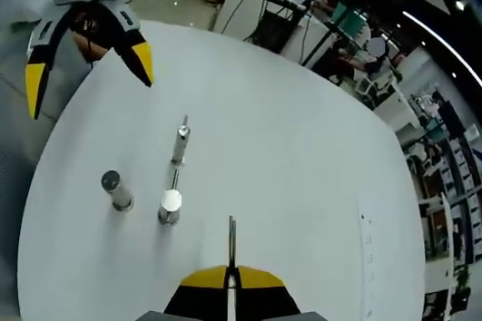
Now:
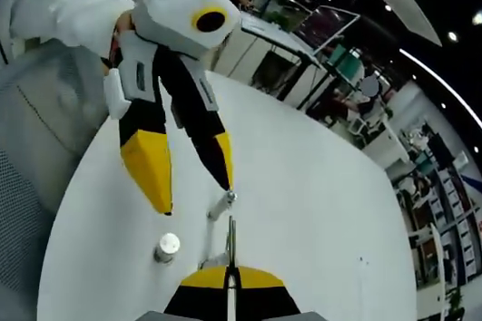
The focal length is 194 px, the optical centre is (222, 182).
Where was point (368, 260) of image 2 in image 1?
[371, 219]
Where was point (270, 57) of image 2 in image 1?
[270, 18]
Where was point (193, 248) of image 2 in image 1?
[157, 192]
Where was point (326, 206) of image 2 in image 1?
[320, 153]
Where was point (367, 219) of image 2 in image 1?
[370, 174]
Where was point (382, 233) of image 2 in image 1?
[388, 192]
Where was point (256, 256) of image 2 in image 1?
[229, 201]
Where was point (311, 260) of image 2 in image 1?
[300, 211]
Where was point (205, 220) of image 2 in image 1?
[169, 167]
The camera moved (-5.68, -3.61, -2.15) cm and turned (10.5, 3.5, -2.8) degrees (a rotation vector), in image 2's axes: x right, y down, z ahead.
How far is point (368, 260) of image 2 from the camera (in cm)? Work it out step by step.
Match in image 1: (371, 219)
Lens distortion: too large to triangulate
Depth ≈ 35.6 cm
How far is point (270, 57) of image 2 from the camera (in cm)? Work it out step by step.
Match in image 1: (270, 18)
Lens distortion: too large to triangulate
Depth ≈ 170.0 cm
